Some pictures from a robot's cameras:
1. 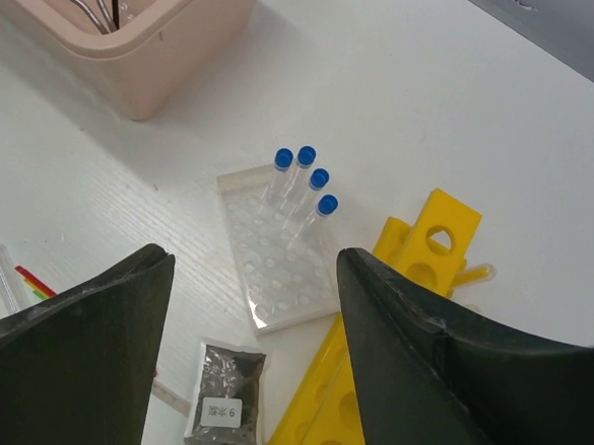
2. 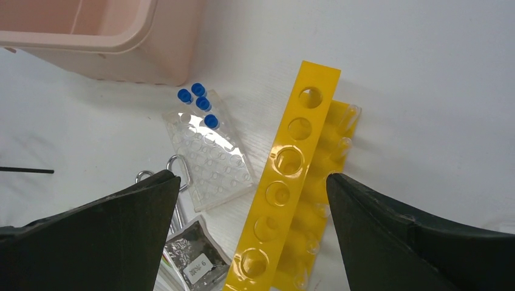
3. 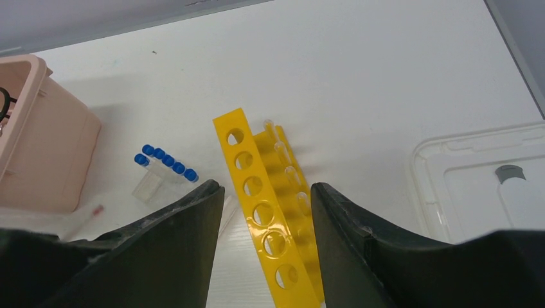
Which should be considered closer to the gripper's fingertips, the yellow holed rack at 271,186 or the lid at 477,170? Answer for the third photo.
The yellow holed rack.
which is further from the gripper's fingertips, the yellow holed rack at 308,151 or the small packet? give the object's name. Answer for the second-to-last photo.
The small packet.
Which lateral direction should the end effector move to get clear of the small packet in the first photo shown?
Right.
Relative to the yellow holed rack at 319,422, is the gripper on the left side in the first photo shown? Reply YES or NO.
YES.
